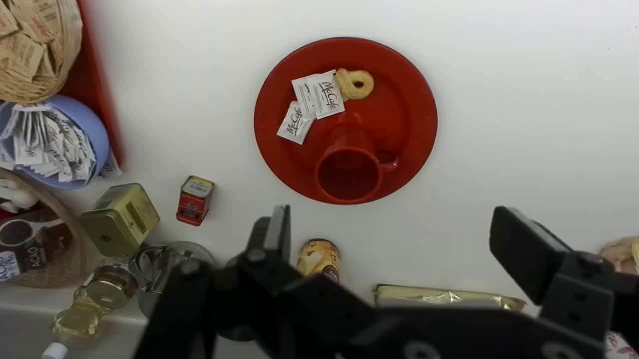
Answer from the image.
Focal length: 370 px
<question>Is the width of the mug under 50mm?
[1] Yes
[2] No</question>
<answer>2</answer>
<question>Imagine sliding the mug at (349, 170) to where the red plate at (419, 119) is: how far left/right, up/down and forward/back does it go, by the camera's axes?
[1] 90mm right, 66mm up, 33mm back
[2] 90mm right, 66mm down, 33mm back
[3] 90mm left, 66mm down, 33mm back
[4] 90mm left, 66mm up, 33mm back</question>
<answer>1</answer>
